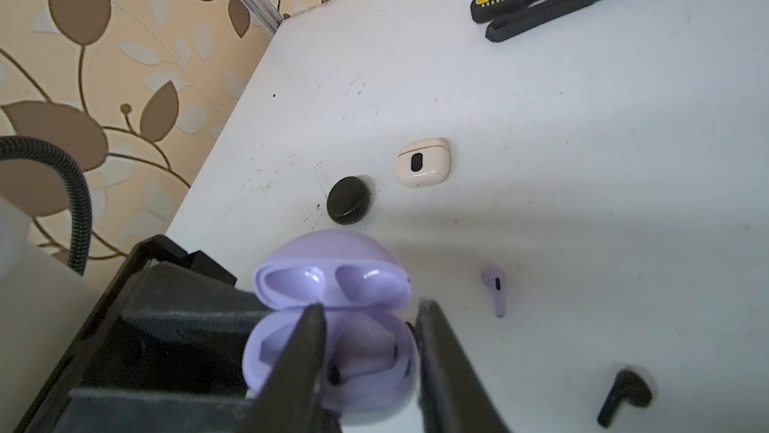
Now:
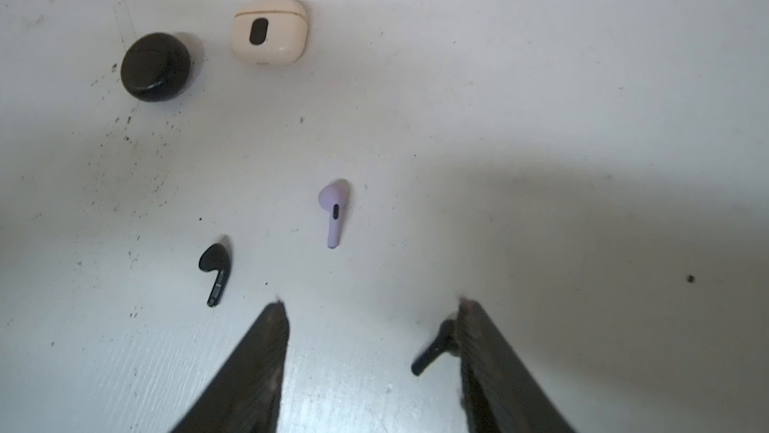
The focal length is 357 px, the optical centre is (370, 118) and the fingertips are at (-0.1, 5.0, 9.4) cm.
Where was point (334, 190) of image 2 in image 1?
[493, 268]
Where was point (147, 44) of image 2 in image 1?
[342, 185]
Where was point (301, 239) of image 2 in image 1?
[474, 314]
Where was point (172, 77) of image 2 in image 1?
[360, 205]
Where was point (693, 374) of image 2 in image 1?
out of view
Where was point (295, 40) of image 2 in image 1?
[442, 164]
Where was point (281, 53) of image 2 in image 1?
[434, 174]
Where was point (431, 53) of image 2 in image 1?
[549, 155]
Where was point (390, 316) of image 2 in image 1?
[569, 372]
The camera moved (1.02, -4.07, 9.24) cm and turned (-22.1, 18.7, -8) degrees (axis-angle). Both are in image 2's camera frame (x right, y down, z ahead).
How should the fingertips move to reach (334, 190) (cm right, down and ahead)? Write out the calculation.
Match in image 1: (493, 268)
Lens distortion: small, but non-square pixels can throw off triangulation
Depth by eye: about 20.7 cm
Right of the camera: about -2.1 cm
Down from the camera: about 3.9 cm
From the fingertips = (right, down, depth) - fingertips = (-2.1, 3.9, 20.7) - (-0.1, 5.0, 9.4) = (-2.0, -1.1, 11.3) cm
If I closed now, would that point be between the fingertips? no
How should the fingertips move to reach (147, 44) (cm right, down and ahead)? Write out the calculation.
Match in image 1: (342, 185)
Lens distortion: small
Without the rotation = (342, 185) rotated by (22.1, -18.7, 8) degrees = (215, 30)
Shift in x = 215 - 147 = 68 px
Pixels from centre = 215 - 370 = -155 px
Depth = (focal length * move right - pixels from centre * move ahead) / shift = (357 * 1.02 - (-155) * 9.24) / 68 = (364.14 - (-1432.2)) / 68 = 1796.34 / 68 = 26.4 cm
Right of the camera: about -16.6 cm
Down from the camera: about -5.1 cm
From the fingertips = (right, down, depth) - fingertips = (-16.6, -5.1, 26.4) - (-0.1, 5.0, 9.4) = (-16.5, -10.1, 17.0) cm
If I closed now, would that point be between the fingertips? no
